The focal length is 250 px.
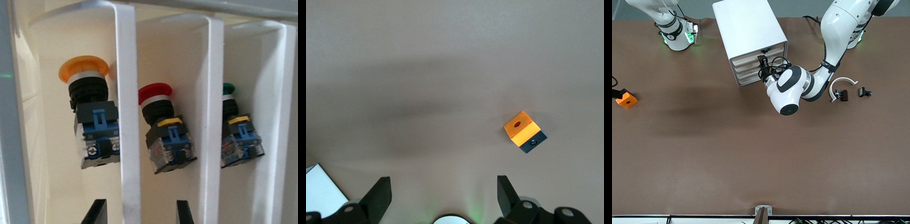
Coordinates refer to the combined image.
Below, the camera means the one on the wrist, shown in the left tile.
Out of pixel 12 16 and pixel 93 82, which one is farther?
pixel 93 82

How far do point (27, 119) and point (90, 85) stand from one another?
2.13 inches

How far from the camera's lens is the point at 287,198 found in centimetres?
26.7

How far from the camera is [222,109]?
240mm

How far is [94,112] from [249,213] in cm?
17.8

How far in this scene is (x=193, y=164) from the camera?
0.208 metres

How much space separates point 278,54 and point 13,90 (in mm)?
190

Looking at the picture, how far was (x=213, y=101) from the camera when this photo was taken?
0.179m

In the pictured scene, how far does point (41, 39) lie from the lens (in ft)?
0.746

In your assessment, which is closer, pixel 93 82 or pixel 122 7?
pixel 122 7

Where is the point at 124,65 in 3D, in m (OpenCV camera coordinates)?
(-0.014, -0.026, 0.145)

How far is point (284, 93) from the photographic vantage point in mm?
200

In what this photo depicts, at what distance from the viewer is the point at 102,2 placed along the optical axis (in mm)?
142

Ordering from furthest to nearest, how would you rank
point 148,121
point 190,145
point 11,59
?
point 148,121, point 190,145, point 11,59

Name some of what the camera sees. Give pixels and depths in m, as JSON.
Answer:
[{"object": "red-capped button", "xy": [164, 130], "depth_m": 0.215}, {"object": "white strip", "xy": [128, 130], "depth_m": 0.151}]

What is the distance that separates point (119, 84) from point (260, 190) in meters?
0.166

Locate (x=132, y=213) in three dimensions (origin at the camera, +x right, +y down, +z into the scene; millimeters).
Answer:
(-10, 64, 156)

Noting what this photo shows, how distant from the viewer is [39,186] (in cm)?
24.3
